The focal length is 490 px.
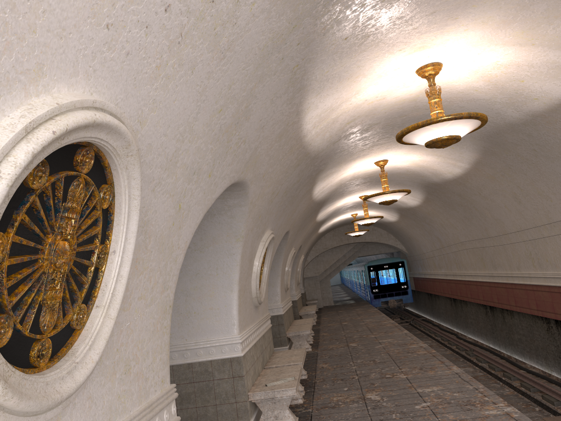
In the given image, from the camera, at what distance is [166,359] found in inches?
132

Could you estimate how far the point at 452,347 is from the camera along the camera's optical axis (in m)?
15.3

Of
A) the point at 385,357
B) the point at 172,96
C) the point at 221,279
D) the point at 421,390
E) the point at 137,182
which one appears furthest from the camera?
the point at 385,357

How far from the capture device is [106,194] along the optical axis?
217 cm

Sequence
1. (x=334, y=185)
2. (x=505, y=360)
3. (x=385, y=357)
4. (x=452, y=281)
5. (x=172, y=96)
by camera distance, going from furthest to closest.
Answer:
1. (x=452, y=281)
2. (x=505, y=360)
3. (x=334, y=185)
4. (x=385, y=357)
5. (x=172, y=96)

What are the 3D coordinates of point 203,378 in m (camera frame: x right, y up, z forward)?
(-0.96, -2.09, 6.06)

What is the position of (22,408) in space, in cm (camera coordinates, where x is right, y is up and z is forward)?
(-86, -65, 161)

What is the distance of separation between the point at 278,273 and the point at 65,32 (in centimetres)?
1068

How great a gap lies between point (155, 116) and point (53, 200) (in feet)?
2.07

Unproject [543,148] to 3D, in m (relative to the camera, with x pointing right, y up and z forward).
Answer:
(3.98, 0.93, 7.36)

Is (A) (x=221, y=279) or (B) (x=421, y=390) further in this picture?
(B) (x=421, y=390)

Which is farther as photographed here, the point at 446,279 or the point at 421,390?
the point at 446,279

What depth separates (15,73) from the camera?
1.45 meters

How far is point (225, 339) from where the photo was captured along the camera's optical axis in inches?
240

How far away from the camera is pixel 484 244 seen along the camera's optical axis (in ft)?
42.3

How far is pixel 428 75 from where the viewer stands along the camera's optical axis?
18.3 feet

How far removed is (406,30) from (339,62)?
69cm

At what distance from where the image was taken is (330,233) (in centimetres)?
2464

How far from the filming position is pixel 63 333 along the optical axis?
2210 mm

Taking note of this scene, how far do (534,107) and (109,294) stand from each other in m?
6.12

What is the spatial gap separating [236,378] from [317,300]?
1837cm

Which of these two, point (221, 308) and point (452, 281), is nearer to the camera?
point (221, 308)

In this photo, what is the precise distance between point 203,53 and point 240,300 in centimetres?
427
